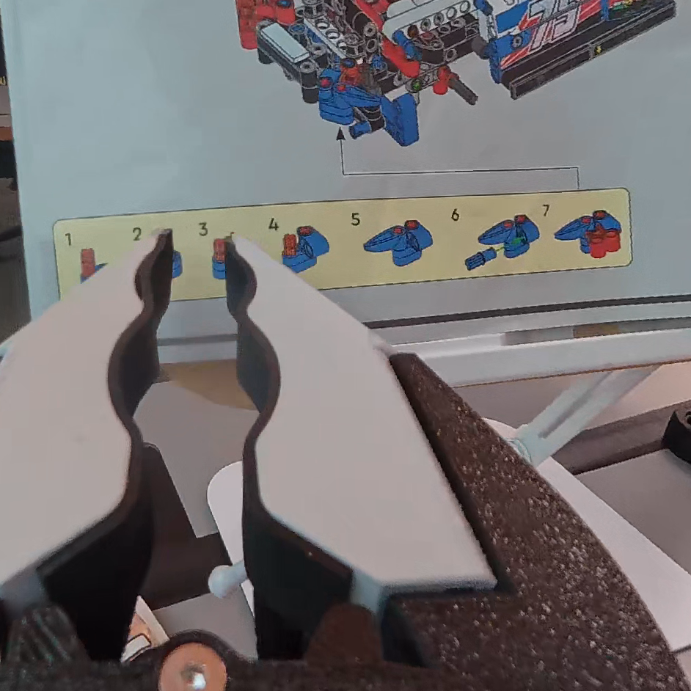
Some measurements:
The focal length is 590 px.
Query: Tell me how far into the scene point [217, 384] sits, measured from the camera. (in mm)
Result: 184
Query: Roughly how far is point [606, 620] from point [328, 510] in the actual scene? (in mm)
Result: 29
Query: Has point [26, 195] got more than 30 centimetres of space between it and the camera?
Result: no
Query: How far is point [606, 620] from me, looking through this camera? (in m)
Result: 0.070
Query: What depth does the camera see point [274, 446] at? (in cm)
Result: 8.1
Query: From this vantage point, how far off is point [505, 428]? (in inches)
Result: 17.6
